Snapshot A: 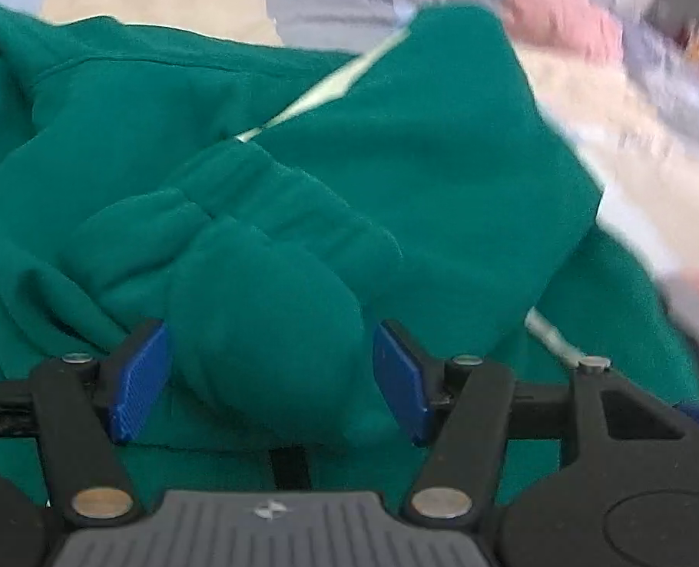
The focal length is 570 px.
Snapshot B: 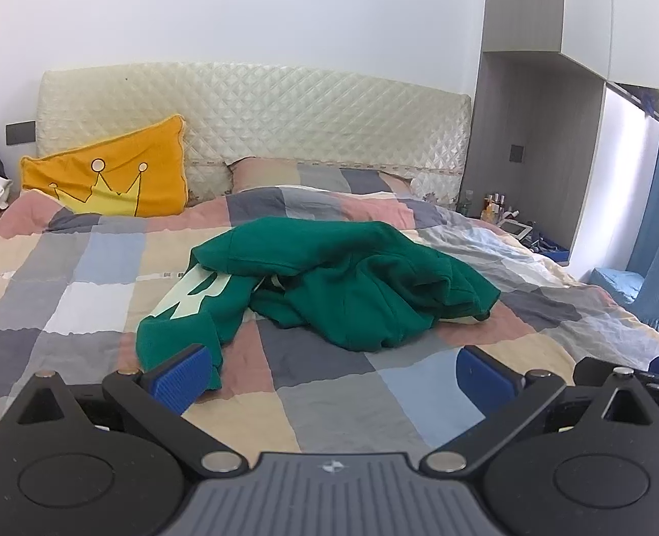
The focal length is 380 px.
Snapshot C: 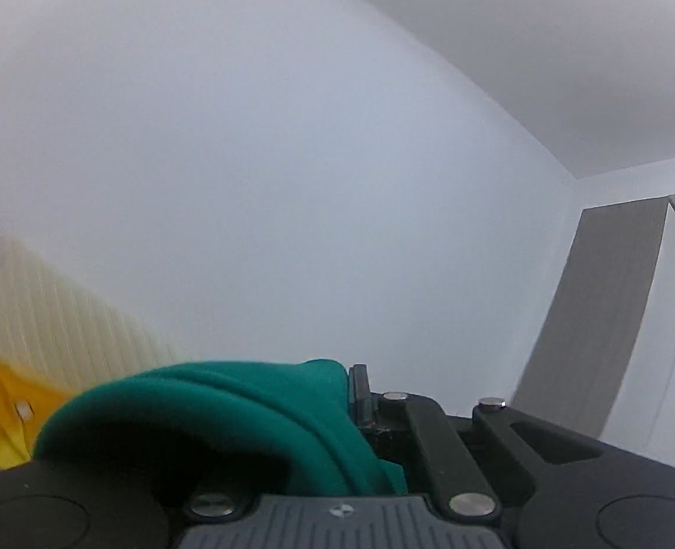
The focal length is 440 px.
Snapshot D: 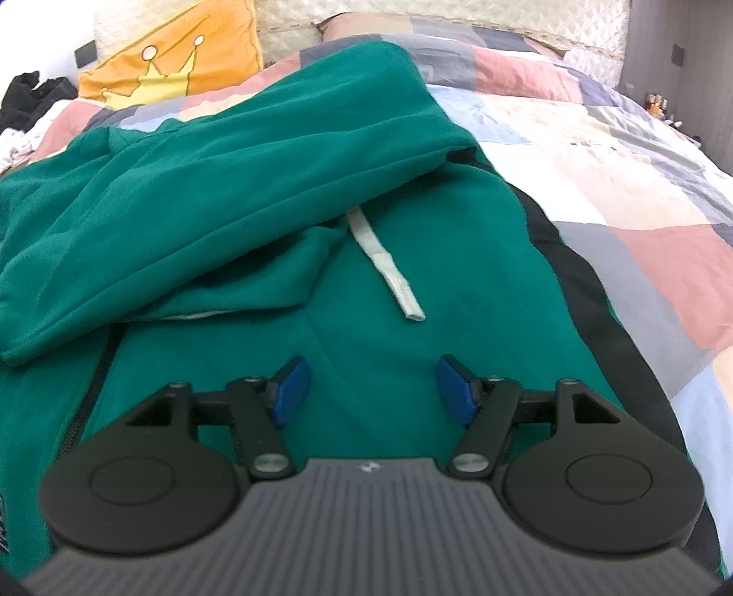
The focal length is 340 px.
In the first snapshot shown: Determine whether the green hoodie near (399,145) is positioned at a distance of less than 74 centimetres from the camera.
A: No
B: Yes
B
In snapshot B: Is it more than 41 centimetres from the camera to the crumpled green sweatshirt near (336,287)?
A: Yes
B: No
A
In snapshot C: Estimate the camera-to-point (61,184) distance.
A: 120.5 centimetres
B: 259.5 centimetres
A
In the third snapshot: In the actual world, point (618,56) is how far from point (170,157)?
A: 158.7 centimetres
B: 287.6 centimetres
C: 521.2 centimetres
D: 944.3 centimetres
A
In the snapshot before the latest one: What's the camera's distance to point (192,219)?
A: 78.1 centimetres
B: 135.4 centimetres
B
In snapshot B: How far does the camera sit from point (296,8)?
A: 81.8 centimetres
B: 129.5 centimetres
B
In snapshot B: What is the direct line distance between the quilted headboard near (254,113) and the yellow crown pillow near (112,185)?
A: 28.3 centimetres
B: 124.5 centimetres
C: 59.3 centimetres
C
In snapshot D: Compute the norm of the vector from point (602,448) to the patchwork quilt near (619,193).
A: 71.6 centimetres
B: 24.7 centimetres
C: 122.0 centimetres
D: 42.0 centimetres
D
